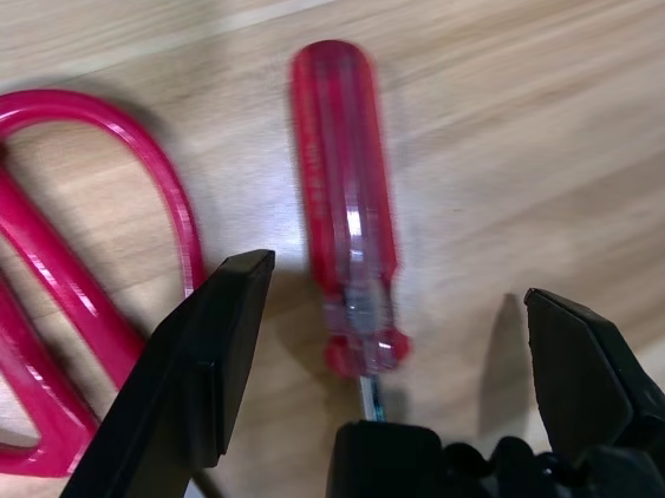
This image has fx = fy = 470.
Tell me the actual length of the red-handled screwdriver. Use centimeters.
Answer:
Based on the photo, the length of the red-handled screwdriver is estimated at 8.8 cm.
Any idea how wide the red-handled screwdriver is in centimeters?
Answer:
The real-world width of the red-handled screwdriver is close to 2.3 cm.
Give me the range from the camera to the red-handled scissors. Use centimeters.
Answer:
In this image, the depth of the red-handled scissors is roughly 12.1 cm.
